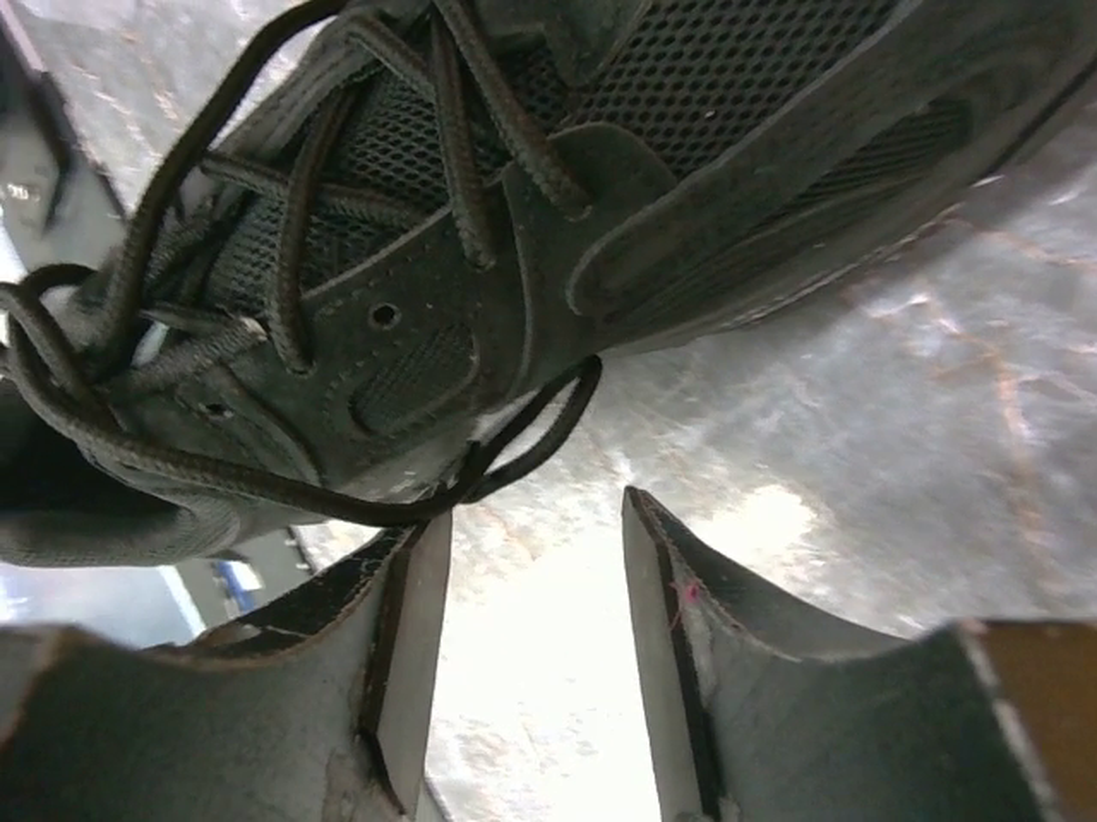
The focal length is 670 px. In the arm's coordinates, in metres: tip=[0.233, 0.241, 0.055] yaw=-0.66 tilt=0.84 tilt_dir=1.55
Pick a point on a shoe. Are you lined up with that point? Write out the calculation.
Shoe: pixel (489, 196)
Going straight down, the gripper lands at: (628, 457)
Gap right in the image ~ 0.023 m, after correcting for the viewing angle (in raw pixels, the point is left of the landing spot)
Gap up in the image ~ 0.062 m
Image right, in the arm's axes = (cos(yaw), sin(yaw)) = (cos(-0.66), sin(-0.66)) = (0.790, -0.613)
Image up, in the arm's axes = (-sin(yaw), cos(yaw)) = (0.613, 0.790)
Move = gap right * image right + gap up * image up = 0.023 * (0.790, -0.613) + 0.062 * (0.613, 0.790) = (0.056, 0.035) m
Target = tip + move = (0.233, 0.241) + (0.056, 0.035) = (0.289, 0.276) m
Length of the move = sqrt(0.056**2 + 0.035**2) = 0.066 m
Lined up (within 0.02 m)? 0.066 >= 0.02, so no
